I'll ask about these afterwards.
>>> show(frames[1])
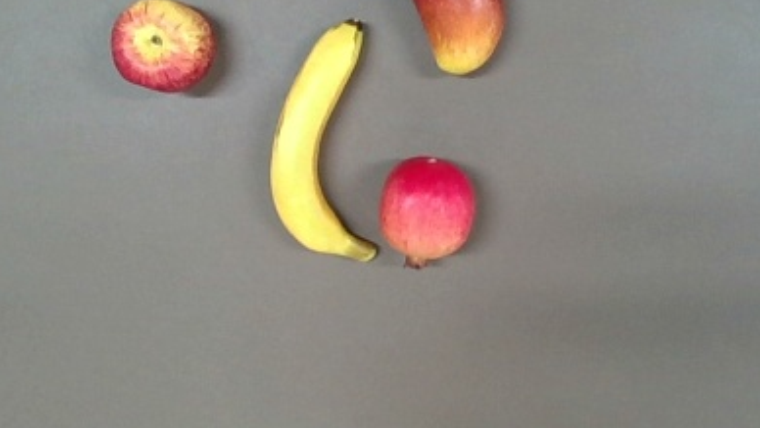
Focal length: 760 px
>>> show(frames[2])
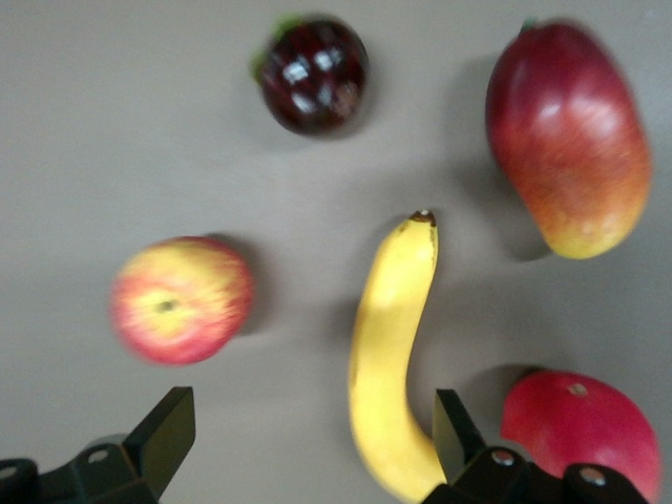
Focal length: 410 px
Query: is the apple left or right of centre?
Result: Left.
